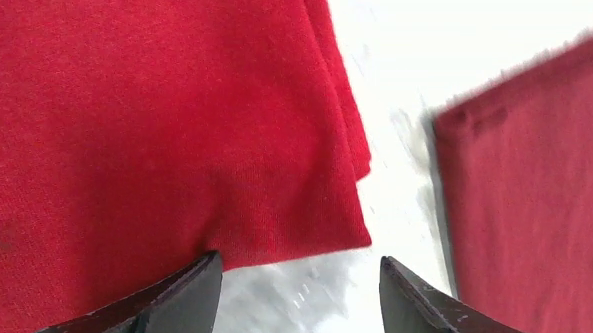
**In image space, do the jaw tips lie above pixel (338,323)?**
Yes

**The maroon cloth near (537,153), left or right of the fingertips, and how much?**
Right by 0.117 m

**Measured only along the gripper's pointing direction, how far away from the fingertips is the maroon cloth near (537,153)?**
About 0.069 m

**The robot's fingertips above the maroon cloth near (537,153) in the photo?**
No

